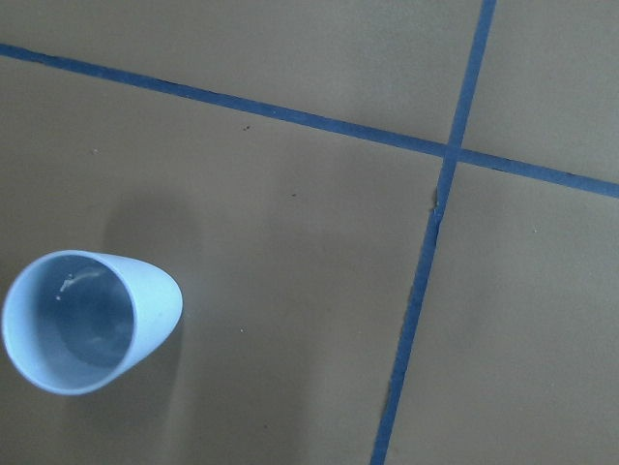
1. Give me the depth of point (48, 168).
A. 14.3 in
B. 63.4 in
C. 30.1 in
A.
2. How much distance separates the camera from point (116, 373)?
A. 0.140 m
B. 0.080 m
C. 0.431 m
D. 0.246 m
D.
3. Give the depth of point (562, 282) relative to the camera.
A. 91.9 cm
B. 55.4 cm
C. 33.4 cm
C.
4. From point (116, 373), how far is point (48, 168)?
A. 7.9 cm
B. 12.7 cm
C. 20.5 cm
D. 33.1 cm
C.
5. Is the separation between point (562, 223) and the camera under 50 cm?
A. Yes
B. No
A.
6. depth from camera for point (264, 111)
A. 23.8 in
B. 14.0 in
B.
